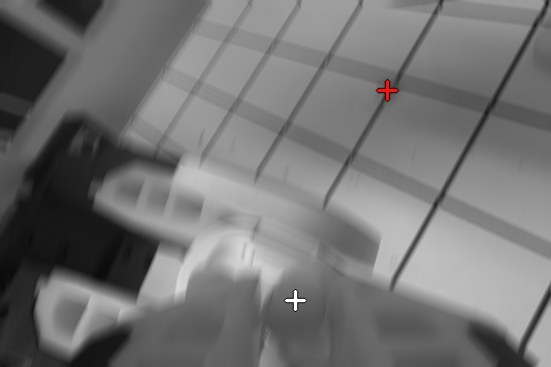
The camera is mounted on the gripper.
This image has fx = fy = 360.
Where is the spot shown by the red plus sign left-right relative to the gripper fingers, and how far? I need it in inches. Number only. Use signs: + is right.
+3.9
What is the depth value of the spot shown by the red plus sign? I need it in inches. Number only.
14.8
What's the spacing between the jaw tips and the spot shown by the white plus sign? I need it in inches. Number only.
0.1
